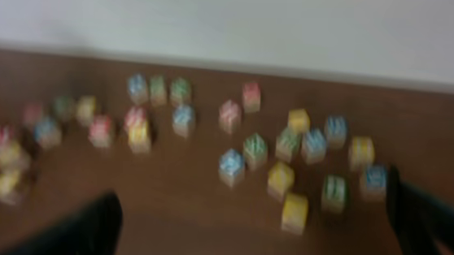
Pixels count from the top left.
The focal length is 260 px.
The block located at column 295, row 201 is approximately 0.033 m in width.
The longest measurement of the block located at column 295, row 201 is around 0.054 m.
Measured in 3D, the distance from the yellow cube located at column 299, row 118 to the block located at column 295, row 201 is 0.154 m.
